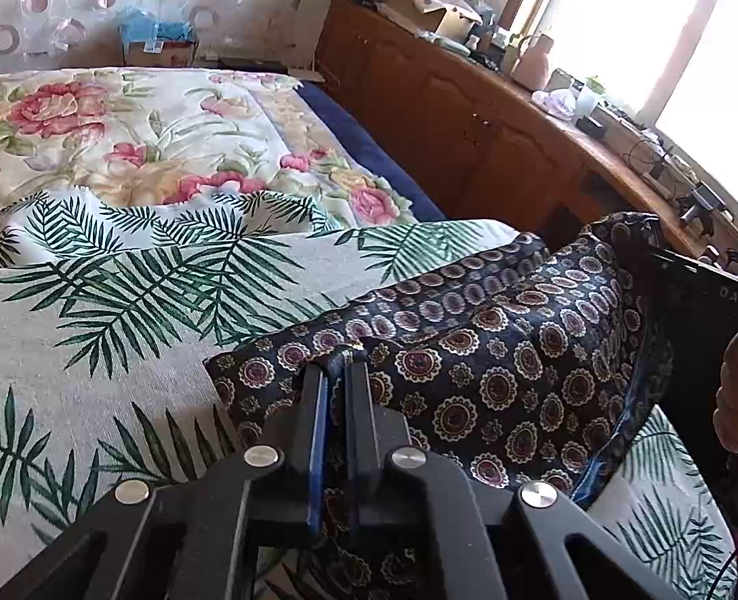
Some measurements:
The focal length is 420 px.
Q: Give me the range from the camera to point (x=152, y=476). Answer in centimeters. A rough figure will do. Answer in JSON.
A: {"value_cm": 15}
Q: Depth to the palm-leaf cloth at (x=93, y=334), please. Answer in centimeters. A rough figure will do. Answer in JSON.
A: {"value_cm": 18}
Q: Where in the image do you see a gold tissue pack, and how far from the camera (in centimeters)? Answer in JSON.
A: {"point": null, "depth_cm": null}
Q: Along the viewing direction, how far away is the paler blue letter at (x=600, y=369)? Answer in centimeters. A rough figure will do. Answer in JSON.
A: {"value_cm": null}
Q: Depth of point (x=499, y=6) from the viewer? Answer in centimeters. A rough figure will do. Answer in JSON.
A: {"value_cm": 143}
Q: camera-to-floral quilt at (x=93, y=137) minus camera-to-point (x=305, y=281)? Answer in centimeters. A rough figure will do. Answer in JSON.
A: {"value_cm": 40}
